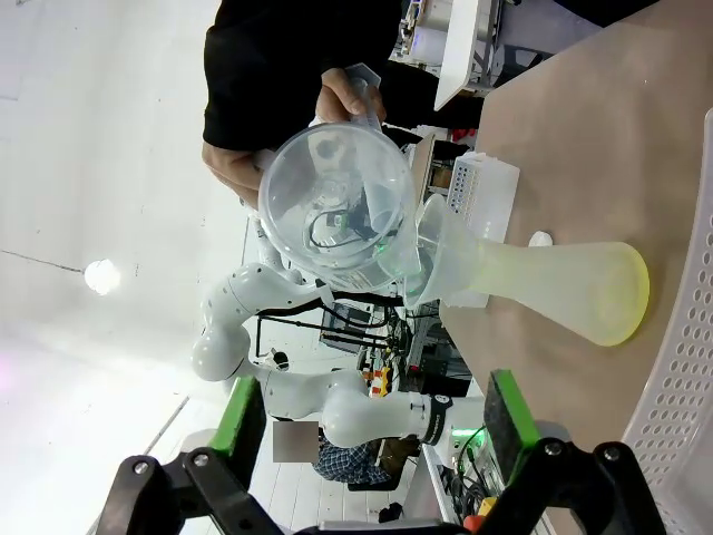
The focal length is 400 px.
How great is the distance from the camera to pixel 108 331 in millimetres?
4766

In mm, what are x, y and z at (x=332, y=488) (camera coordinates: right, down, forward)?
(-212, 1728, 2937)

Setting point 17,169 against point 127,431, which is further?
point 17,169

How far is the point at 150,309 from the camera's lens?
4.900 metres

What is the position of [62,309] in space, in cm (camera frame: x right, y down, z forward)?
(-411.9, 49.4, 456.0)

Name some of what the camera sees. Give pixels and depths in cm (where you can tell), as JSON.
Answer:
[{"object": "solutions", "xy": [627, 295], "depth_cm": 30.6}, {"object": "beaker", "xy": [335, 202]}, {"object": "funnel", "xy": [440, 258], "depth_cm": 30.7}]

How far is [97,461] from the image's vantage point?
2554 millimetres

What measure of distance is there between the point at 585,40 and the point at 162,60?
5146mm

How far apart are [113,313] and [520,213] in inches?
222.94

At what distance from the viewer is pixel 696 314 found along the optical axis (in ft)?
0.634

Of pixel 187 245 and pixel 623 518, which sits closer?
pixel 623 518

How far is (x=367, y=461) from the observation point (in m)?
2.300

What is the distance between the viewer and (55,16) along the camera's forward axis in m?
3.338

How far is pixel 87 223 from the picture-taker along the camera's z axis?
4.548 meters

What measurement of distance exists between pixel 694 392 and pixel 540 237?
0.362 meters

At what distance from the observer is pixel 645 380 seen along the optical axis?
29.1 cm

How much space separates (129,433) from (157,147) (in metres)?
3.306

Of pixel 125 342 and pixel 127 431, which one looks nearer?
pixel 127 431
